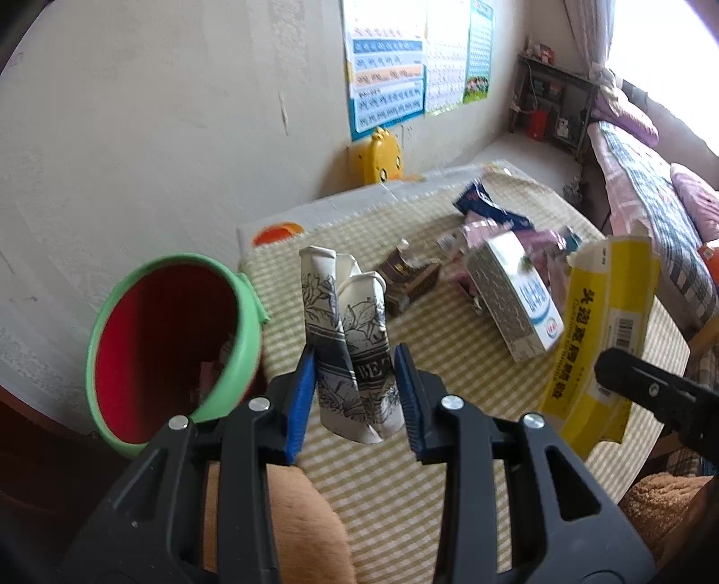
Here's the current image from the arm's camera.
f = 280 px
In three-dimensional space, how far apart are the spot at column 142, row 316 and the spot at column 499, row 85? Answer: about 80.0 in
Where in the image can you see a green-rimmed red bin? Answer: column 242, row 354
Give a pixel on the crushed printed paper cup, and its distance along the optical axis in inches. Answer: column 346, row 332, 4.7 in
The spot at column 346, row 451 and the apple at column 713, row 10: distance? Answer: not found
